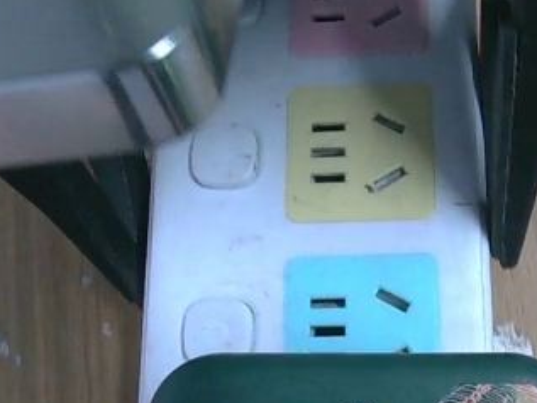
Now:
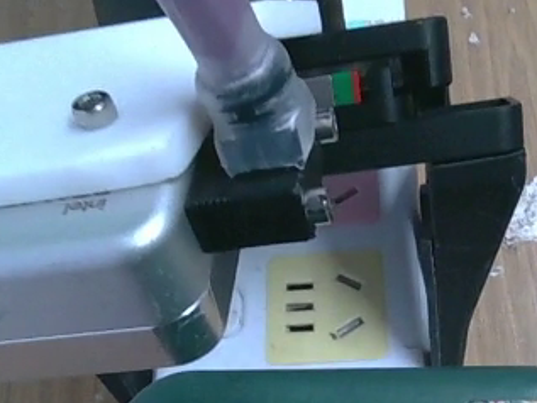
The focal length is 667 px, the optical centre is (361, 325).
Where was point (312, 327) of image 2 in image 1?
[343, 177]
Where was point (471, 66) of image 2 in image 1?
out of view
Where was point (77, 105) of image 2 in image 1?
out of view
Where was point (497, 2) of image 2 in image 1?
out of view
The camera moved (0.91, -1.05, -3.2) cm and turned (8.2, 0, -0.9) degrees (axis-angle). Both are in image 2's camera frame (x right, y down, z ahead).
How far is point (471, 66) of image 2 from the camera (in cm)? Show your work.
Same point in image 1: out of view, so can't triangulate
Depth by eye: about 25.0 cm
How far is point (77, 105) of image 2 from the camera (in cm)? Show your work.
Same point in image 1: out of view, so can't triangulate
Depth by eye: about 9.2 cm
